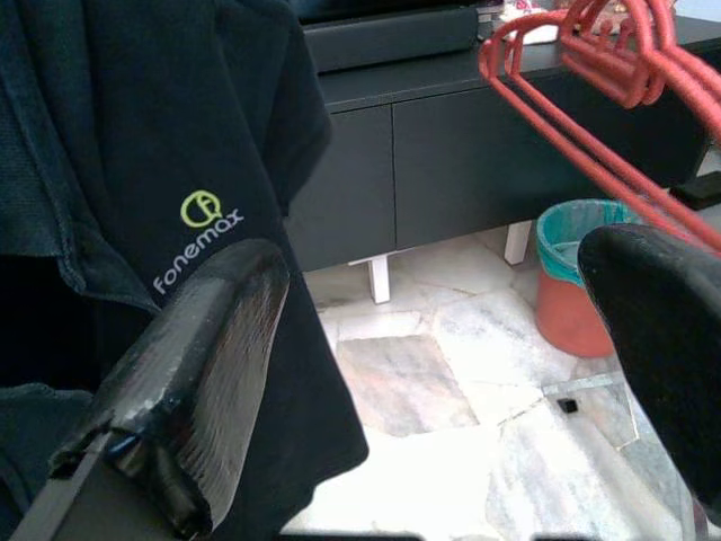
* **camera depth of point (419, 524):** 0.74 m
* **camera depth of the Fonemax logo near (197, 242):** 0.27 m
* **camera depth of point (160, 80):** 0.21 m
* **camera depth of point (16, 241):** 0.17 m
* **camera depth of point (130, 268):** 0.24 m
